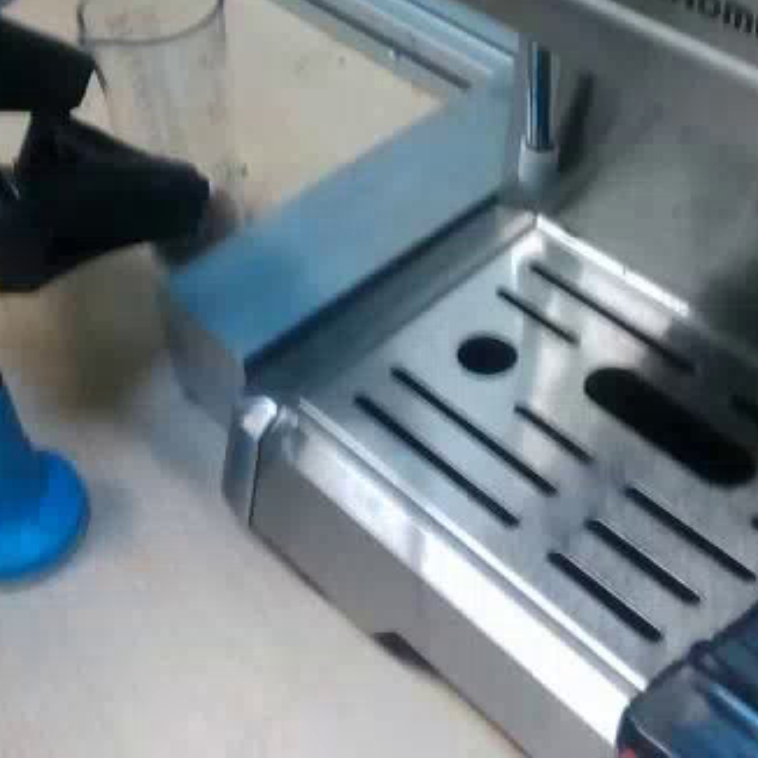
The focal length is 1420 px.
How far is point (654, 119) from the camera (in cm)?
41.9
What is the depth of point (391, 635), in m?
0.43
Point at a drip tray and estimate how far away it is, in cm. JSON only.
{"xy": [549, 484], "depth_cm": 40.4}
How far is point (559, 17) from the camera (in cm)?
25.9
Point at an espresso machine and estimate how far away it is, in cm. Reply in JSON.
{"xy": [628, 387], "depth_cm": 42.9}
